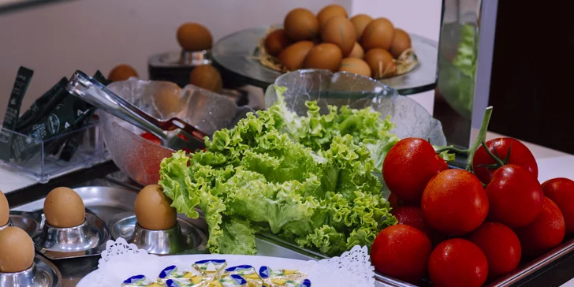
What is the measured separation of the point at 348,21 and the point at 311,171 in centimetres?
78

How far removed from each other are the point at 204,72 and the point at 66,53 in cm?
174

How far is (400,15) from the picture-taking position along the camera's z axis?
10.7 feet

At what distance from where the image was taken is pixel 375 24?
1.87 metres

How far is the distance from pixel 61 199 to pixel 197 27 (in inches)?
46.4

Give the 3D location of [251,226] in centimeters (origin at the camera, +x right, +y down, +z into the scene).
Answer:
(-5, 12, 109)

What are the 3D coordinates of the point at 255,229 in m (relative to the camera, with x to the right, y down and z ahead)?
(-0.05, 0.13, 1.09)

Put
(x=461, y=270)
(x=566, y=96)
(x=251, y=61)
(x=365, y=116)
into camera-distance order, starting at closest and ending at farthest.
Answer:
(x=461, y=270) < (x=365, y=116) < (x=251, y=61) < (x=566, y=96)

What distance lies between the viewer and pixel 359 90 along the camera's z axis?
1514 mm

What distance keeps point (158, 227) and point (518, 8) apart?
100 inches

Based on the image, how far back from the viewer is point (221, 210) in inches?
41.6

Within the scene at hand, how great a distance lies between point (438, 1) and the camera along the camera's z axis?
3428 millimetres

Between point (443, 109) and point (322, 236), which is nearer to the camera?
point (322, 236)

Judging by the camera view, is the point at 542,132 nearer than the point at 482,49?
No

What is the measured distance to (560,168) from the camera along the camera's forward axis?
1509 mm

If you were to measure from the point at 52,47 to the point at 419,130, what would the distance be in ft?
7.76

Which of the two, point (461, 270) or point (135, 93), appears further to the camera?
point (135, 93)

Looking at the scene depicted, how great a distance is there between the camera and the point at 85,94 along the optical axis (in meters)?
1.28

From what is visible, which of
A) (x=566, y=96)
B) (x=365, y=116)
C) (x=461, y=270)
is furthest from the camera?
(x=566, y=96)

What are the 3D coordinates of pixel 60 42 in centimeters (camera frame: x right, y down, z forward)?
(-105, -47, 334)

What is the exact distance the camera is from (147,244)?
1112 mm

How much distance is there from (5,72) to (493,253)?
270 cm

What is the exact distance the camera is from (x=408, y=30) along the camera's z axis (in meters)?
3.24
